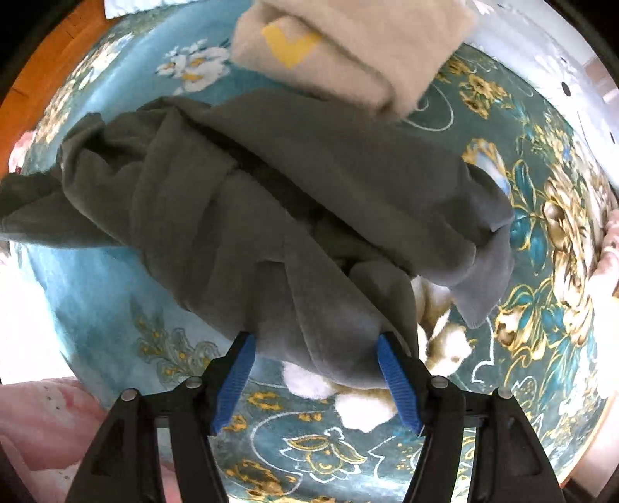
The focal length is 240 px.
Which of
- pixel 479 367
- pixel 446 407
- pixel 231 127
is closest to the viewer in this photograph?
pixel 446 407

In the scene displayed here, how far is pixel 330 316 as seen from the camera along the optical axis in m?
0.116

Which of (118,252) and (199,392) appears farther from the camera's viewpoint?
(118,252)

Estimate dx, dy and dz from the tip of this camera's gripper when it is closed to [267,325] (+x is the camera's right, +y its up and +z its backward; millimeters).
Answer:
(-29, 4, -1)

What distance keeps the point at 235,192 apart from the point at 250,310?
6.9 cm

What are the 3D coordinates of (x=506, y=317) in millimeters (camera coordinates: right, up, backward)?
(184, -48, -177)

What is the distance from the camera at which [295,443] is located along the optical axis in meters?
0.192

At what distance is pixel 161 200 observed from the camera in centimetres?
12.7

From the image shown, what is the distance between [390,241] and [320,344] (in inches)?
2.68

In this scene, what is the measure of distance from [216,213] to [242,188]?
2.1cm

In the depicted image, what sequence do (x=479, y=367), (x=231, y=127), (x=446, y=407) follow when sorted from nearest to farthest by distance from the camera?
1. (x=446, y=407)
2. (x=231, y=127)
3. (x=479, y=367)

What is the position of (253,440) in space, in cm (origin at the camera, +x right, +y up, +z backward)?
(-6.5, -17.6, -19.2)

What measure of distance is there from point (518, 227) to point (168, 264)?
0.303 m

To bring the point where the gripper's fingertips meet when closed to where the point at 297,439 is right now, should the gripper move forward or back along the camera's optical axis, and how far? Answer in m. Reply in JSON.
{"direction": "forward", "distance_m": 0.063}

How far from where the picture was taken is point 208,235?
0.130m

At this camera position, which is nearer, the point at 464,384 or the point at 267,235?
the point at 267,235

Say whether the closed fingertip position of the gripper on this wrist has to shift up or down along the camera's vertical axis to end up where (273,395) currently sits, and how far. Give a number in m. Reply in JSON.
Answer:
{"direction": "down", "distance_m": 0.078}

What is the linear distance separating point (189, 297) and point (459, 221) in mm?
180

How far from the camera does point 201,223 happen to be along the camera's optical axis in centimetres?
12.9

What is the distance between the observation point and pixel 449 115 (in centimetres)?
19.5

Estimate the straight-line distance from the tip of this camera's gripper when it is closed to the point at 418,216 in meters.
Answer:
0.088

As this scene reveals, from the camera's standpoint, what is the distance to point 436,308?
6.41 inches

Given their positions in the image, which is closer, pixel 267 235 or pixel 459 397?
pixel 459 397

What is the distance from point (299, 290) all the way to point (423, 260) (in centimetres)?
7.3

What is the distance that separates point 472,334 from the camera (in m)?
0.179

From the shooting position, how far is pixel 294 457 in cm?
19.2

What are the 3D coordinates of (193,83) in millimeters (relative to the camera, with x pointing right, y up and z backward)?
(-149, 222, -195)
